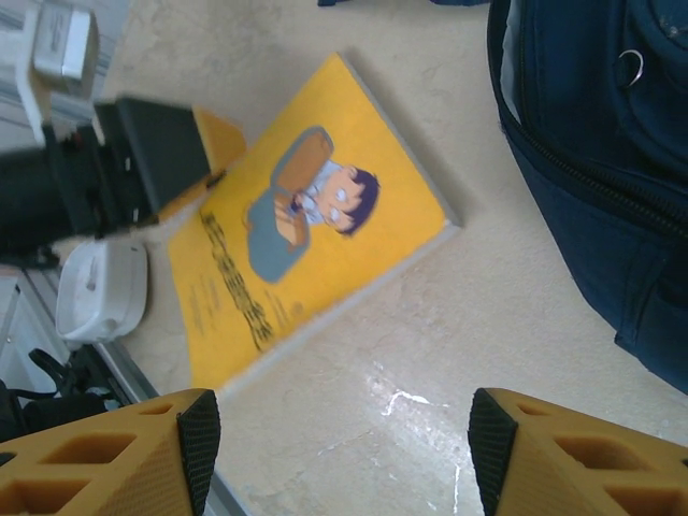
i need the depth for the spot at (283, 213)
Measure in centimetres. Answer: 27.7 cm
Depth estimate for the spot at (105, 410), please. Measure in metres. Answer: 0.375 m
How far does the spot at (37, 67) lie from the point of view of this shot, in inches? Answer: 8.8 in
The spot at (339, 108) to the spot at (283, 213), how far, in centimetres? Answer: 7.5 cm
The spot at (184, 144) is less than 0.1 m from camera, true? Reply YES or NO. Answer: NO
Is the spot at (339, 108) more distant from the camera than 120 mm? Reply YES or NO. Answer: YES
